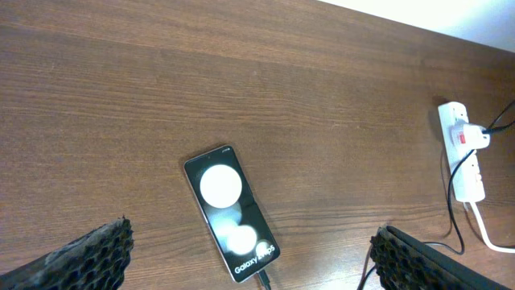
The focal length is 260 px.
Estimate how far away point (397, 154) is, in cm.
49.0
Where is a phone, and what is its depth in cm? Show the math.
Location: (249, 250)
Edge pixels: (205, 153), (259, 270)
Span in pixels = √((259 - 205)² + (270 - 153)²) = 129 px
Actual span ≈ 16.5 cm
Distance from the camera = focal length · actual span / span in pixels = 260 · 16.5 / 129 = 33.3 cm
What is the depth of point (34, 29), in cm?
30.4
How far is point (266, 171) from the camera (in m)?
0.381
